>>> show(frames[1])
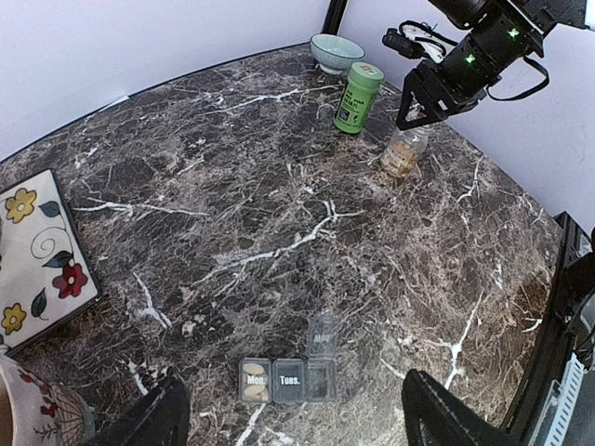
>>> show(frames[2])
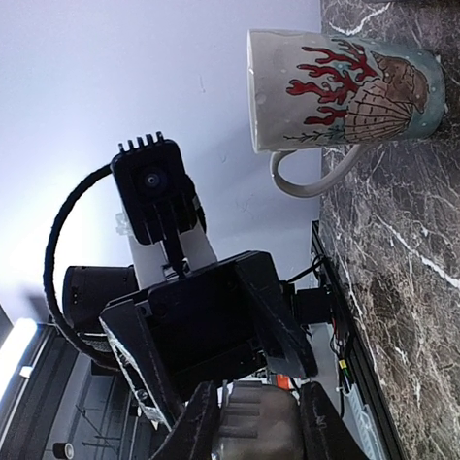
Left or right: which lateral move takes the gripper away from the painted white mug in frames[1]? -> right
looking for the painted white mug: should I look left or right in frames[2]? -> right
